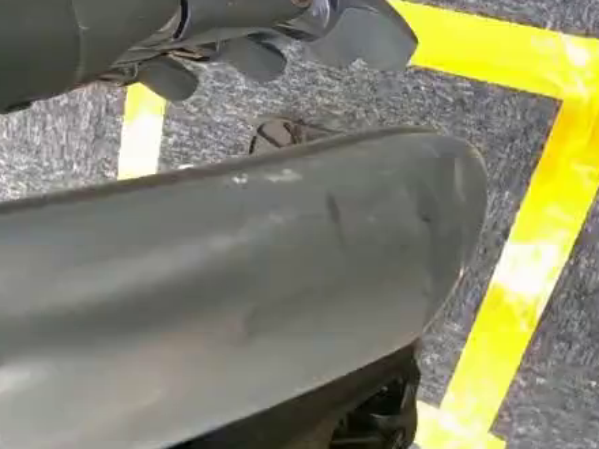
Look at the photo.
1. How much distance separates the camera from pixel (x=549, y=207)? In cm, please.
68.1 centimeters
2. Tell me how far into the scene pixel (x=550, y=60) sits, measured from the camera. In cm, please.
63.3 centimeters
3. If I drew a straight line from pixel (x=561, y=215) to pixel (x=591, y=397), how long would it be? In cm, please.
23.3 centimeters
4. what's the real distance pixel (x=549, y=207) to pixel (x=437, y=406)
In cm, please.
30.5 centimeters
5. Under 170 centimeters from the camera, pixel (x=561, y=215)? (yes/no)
yes
